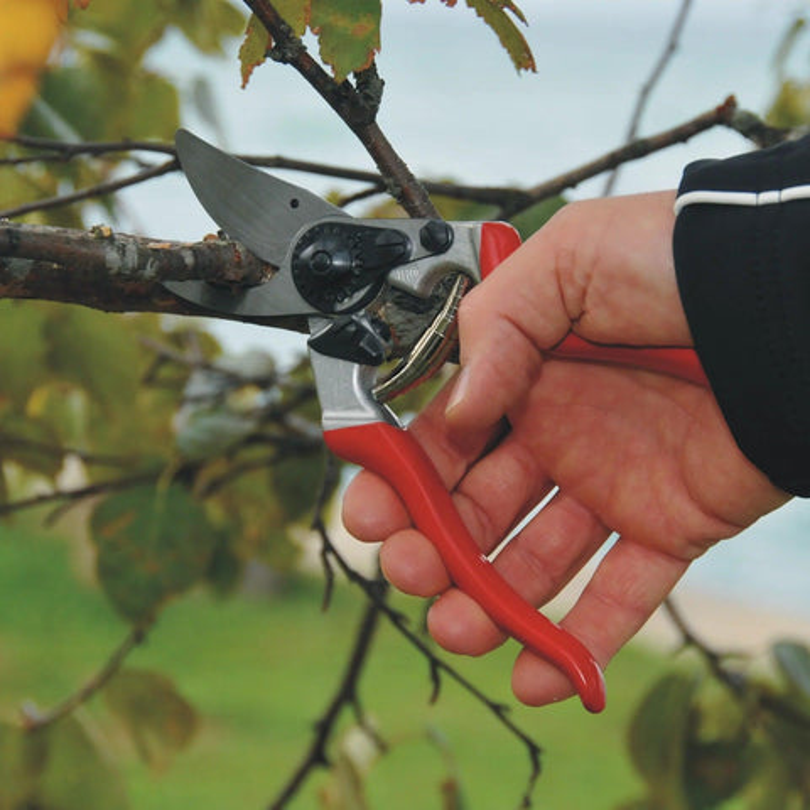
10 mm: is the metal blade at (248, 199) wider than that? Reply YES or NO.

YES.

Can you estimate how far the pruning shears at (365, 343) is from the red grip at (466, 550)?

Approximately 70 mm.

The pruning shears at (365, 343) — how long is it?

Approximately 216 mm.

